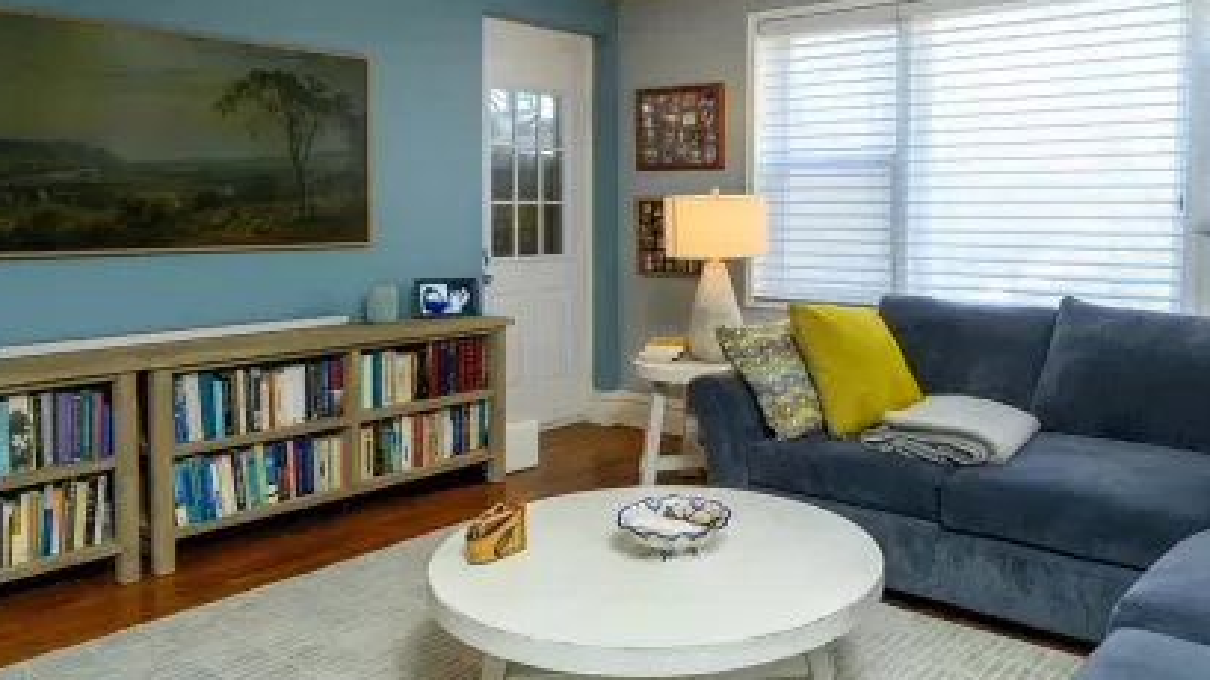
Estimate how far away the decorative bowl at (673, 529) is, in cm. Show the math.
Opposite edges: (615, 523), (729, 523)
Physical size ~ 26.8 cm
Size in pixels = 729 - 615 = 114 px
Focal length ~ 960 px
Distance = focal length * physical size / size in pixels = 960 * 26.8 / 114 = 225.7 cm
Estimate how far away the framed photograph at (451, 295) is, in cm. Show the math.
Opposite edges: (412, 298), (481, 295)
Physical size ~ 31.1 cm
Size in pixels = sqrt((481 - 412)**2 + (298 - 295)**2) = 69 px
Distance = focal length * physical size / size in pixels = 960 * 31.1 / 69 = 432.7 cm
